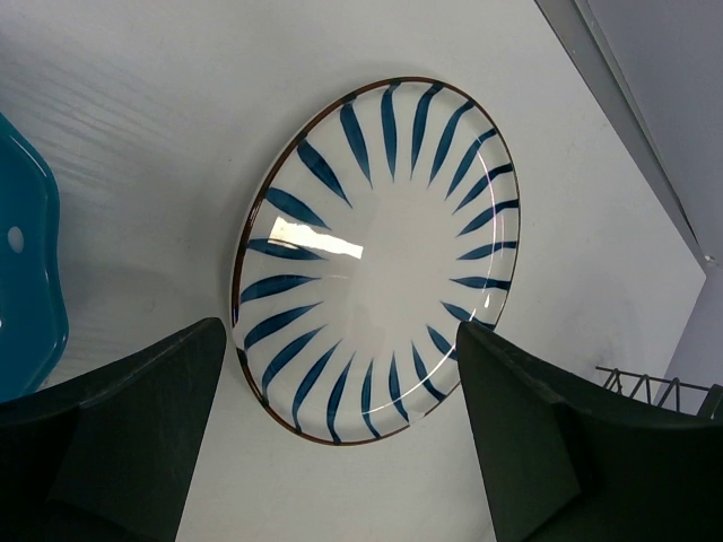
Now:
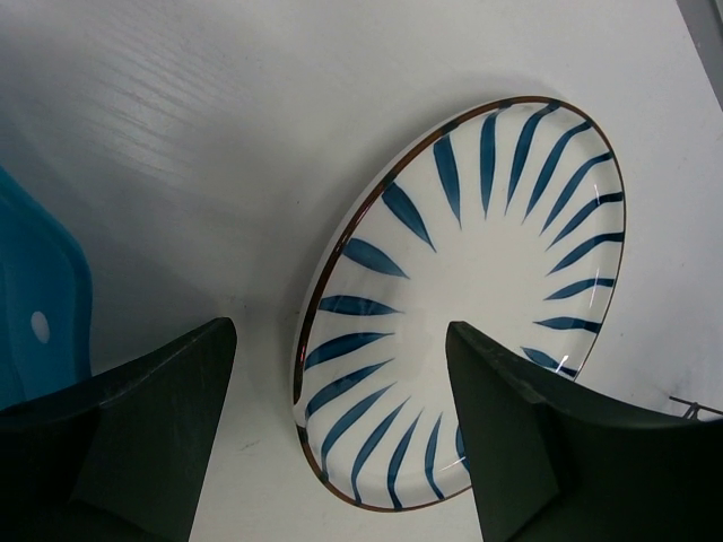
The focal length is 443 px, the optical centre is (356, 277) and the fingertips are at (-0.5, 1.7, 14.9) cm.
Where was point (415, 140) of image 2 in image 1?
[323, 108]
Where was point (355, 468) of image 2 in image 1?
[295, 402]
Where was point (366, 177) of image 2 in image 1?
[285, 139]
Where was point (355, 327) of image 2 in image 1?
[284, 269]
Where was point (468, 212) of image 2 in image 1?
[377, 174]
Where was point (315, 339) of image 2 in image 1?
[249, 276]
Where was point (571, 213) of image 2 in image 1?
[471, 183]
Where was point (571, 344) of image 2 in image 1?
[485, 301]
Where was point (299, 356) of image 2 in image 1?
[235, 286]
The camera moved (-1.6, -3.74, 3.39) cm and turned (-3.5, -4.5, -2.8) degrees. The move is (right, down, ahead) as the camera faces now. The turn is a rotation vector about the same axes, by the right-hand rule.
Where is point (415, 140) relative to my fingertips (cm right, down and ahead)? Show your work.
Match in image 1: (323, 108)
Lens distortion: small
With the camera's turn undone = (323, 108) rotated by (3.5, 4.5, 2.8) degrees = (367, 76)
Shift in y = 76 - 140 = -64 px
Pixels from centre = 76 - 277 = -201 px
Depth = (focal length * move down - pixels from centre * move ahead) / shift = (443 * (-3.74) - (-201) * 3.39) / (-64) = (-1656.82 - (-681.39)) / (-64) = -975.43 / (-64) = 15.2 cm
Right of the camera = (x - centre x) * depth / focal length = (415 - 356) * 15.2 / 443 = 2.0 cm
Down from the camera = (y - centre y) * depth / focal length = (140 - 277) * 15.2 / 443 = -4.7 cm
Offset = (right, down, depth) - fingertips = (2.0, -4.7, 15.2) - (-0.5, 1.7, 14.9) = (2.5, -6.4, 0.3) cm
Between the fingers? no
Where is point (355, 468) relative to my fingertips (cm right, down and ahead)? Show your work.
Match in image 1: (295, 402)
Lens distortion: small
With the camera's turn undone = (295, 402) rotated by (3.5, 4.5, 2.8) degrees = (326, 370)
Shift in y = 370 - 468 = -98 px
Pixels from centre = 370 - 277 = 93 px
Depth = (focal length * move down - pixels from centre * move ahead) / shift = (443 * (-3.74) - 93 * 3.39) / (-98) = (-1656.82 - 315.27) / (-98) = -1972.09 / (-98) = 20.1 cm
Right of the camera = (x - centre x) * depth / focal length = (355 - 356) * 20.1 / 443 = 0.0 cm
Down from the camera = (y - centre y) * depth / focal length = (468 - 277) * 20.1 / 443 = 8.7 cm
Offset = (right, down, depth) - fingertips = (0.0, 8.7, 20.1) - (-0.5, 1.7, 14.9) = (0.5, 7.0, 5.2) cm
Between the fingers? no
